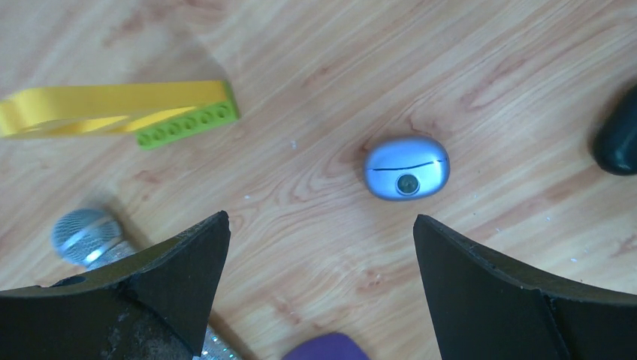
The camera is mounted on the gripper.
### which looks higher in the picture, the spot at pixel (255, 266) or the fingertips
The fingertips are higher in the picture.

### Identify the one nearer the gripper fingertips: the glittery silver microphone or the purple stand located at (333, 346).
When the glittery silver microphone and the purple stand are compared by distance to the fingertips, the closer is the purple stand.

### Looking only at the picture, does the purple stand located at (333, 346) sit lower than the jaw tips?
Yes.

